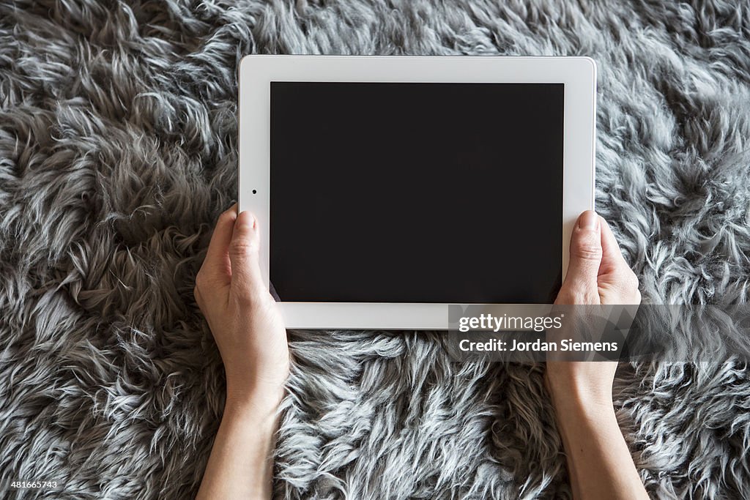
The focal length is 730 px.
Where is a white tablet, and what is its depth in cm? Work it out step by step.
Position in the image: (412, 181)
Edge pixels: (242, 196), (592, 166)
Size in pixels = sqrt((592 - 242)^2 + (196 - 166)^2) = 351 px
Real size: about 24.0 cm
Distance from the camera = focal length * real size / size in pixels = 730 * 24.0 / 351 = 49.9 cm
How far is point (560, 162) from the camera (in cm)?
50.0
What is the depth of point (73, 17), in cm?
54.5
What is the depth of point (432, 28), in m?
0.54
